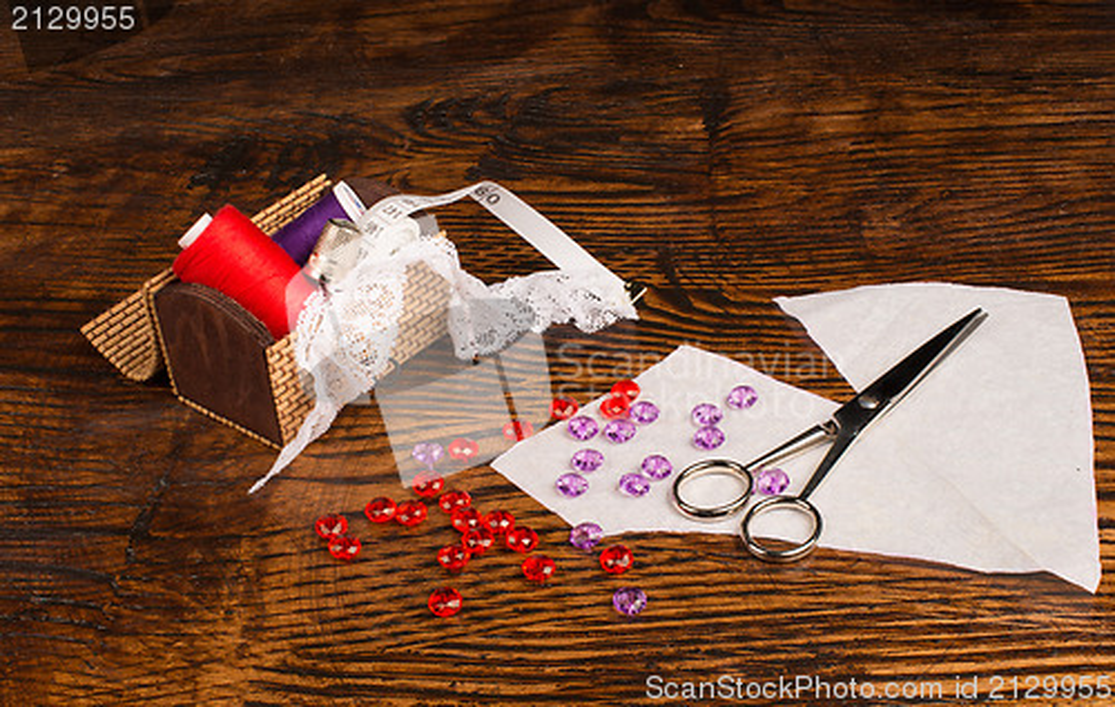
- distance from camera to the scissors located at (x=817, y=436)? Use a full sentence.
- The range from the camera to the scissors located at (x=817, y=436) is 732 millimeters.
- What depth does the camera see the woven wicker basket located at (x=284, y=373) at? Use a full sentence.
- Relative to the camera, the woven wicker basket located at (x=284, y=373) sits at a depth of 739 millimeters.
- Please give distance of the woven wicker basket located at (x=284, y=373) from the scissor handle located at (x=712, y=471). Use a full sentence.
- As the crow flies, the woven wicker basket located at (x=284, y=373) to the scissor handle located at (x=712, y=471) is 160 millimeters.
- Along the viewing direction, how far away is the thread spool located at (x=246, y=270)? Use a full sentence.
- Along the camera's viewing axis, the thread spool located at (x=246, y=270) is 750 millimeters out.
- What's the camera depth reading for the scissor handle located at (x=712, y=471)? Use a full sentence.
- From the look of it, the scissor handle located at (x=712, y=471) is 728 millimeters from the camera.
